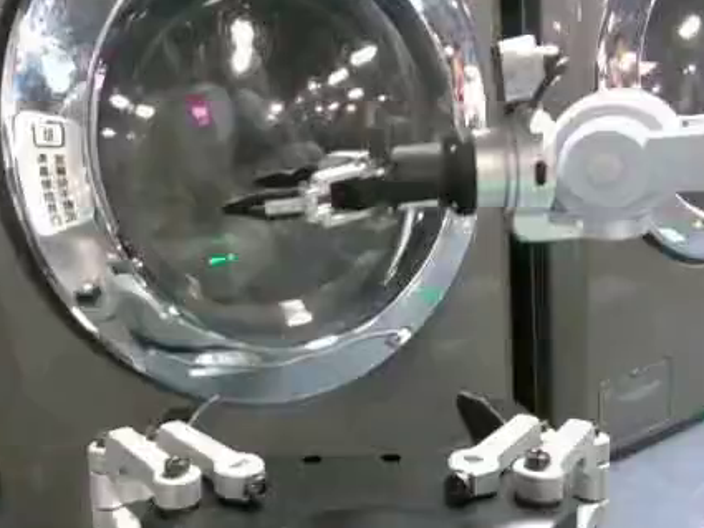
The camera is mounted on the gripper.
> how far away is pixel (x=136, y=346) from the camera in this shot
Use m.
0.498
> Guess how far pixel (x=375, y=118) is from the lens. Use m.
0.645
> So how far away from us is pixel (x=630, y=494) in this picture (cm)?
82.0
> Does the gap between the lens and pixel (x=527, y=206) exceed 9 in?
yes
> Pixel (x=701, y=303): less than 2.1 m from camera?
yes
